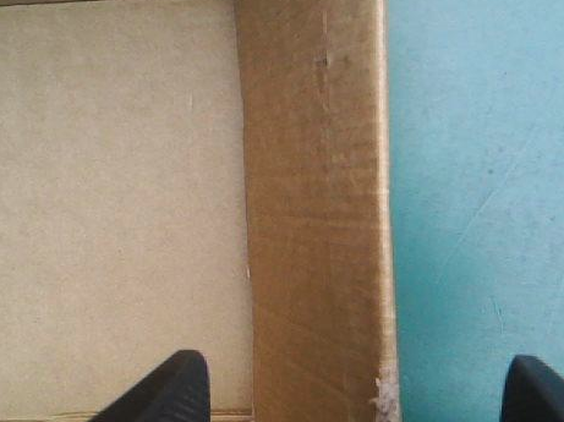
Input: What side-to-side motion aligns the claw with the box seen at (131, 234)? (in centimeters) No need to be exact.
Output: left: 9 centimeters
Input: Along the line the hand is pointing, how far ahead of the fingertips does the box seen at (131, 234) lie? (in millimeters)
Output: 135 millimeters
